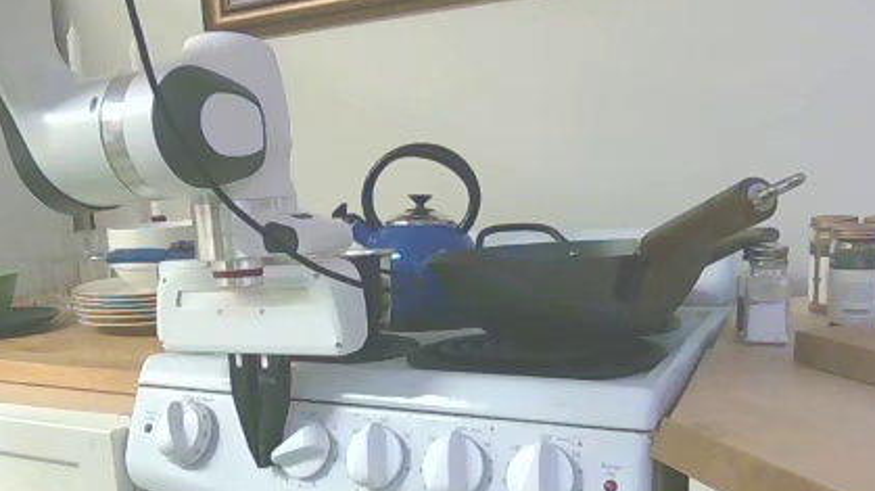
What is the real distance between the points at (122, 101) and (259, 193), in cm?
12.8
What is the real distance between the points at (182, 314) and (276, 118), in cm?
18.7
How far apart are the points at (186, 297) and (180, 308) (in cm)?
1.1
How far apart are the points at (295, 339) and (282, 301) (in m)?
0.032
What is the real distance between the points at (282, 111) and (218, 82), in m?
0.095
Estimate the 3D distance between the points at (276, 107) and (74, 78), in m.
0.150
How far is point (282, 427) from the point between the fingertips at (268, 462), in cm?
3.4
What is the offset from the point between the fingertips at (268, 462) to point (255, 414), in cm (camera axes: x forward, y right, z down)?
-1.1, -0.9, -4.2
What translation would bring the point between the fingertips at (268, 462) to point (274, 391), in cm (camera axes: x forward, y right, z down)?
-2.2, 0.9, -6.3
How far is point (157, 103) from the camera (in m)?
0.542
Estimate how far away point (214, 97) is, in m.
0.564
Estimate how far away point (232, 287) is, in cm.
67.7
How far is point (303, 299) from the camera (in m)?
0.642
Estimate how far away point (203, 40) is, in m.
0.626
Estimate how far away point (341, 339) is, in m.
0.625
